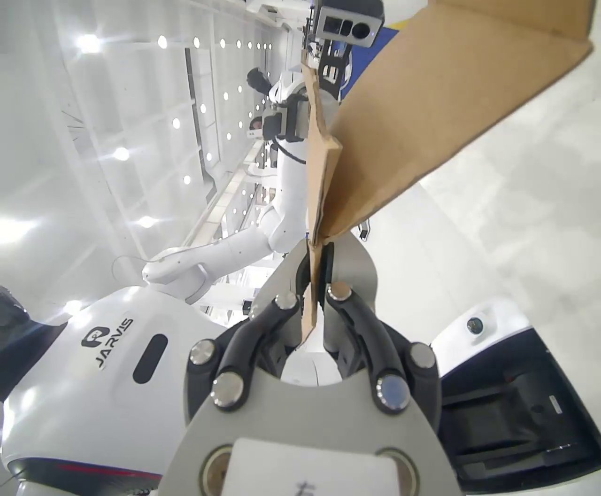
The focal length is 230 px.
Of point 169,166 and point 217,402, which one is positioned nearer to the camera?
point 217,402

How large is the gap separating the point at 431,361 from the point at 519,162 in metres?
0.309

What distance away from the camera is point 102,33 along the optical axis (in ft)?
9.535

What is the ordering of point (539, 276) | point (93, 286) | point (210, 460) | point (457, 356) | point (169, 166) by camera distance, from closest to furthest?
point (210, 460), point (539, 276), point (457, 356), point (93, 286), point (169, 166)

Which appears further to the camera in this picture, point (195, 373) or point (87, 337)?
point (87, 337)

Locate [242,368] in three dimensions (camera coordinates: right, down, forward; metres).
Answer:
(-0.019, 0.038, 0.062)

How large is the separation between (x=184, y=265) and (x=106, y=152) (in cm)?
427.9

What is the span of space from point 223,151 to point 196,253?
6904mm

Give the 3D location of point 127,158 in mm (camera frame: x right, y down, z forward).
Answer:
(-3160, -1319, 3648)

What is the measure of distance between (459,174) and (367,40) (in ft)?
0.800

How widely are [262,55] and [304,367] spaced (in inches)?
346.83

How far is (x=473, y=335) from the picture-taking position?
62.8 centimetres

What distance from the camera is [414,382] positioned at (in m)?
0.062

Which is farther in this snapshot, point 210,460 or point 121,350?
point 121,350

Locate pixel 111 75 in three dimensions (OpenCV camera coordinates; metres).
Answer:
(-3.147, -2.496, 3.183)

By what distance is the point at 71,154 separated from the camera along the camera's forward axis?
279.2 centimetres

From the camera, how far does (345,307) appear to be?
8.0 centimetres

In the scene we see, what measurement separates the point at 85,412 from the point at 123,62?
5182 millimetres

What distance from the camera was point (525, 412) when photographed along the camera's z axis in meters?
0.515

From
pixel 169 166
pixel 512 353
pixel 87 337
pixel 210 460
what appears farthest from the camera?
pixel 169 166

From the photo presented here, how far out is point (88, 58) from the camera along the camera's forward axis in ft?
9.229

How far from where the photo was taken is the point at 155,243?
435.5 cm

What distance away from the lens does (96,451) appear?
0.212 metres
